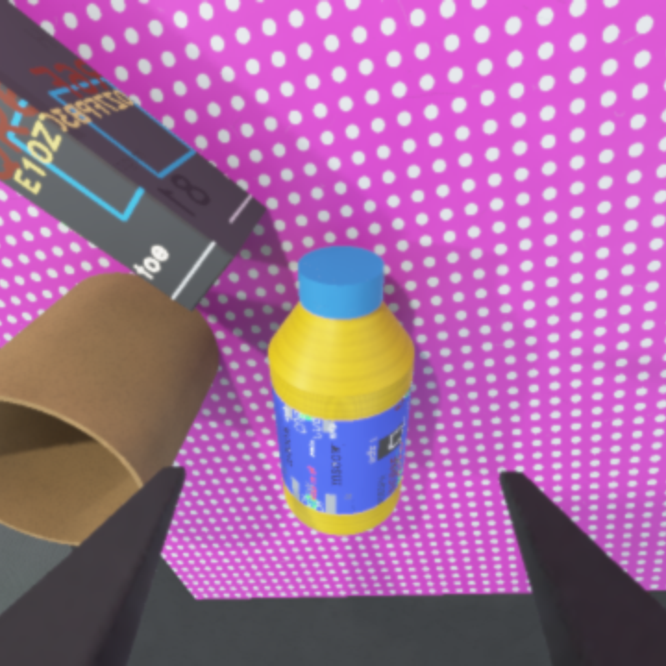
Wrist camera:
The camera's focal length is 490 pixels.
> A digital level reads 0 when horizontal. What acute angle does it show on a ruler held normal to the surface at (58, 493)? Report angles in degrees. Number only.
1
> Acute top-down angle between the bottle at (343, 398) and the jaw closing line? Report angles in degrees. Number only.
89
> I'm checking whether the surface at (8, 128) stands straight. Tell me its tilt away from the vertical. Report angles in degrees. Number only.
90
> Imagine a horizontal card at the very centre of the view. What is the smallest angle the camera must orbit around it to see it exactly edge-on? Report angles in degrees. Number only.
54
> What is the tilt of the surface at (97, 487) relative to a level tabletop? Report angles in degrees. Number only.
89
